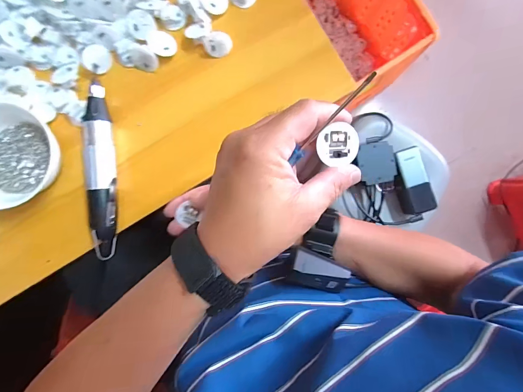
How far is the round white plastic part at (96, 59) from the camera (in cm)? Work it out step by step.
Edge pixels: (81, 59), (112, 59)
Real size parallel to the image plane ≈ 3.9 cm
Size in the image = 112 - 81 = 31 px
Focal length ≈ 300 px
Distance = focal length · real size / size in the image = 300 · 3.9 / 31 = 37.7 cm
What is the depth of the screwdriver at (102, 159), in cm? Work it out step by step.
Edge pixels: (97, 81), (103, 261)
Real size parallel to the image plane ≈ 22.1 cm
Size in the image = √((103 - 97)² + (261 - 81)²) = 180 px
Distance = focal length · real size / size in the image = 300 · 22.1 / 180 = 36.8 cm
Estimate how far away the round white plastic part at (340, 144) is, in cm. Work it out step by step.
Edge pixels: (337, 121), (337, 166)
Real size parallel to the image plane ≈ 3.4 cm
Size in the image = 166 - 121 = 45 px
Distance = focal length · real size / size in the image = 300 · 3.4 / 45 = 22.7 cm
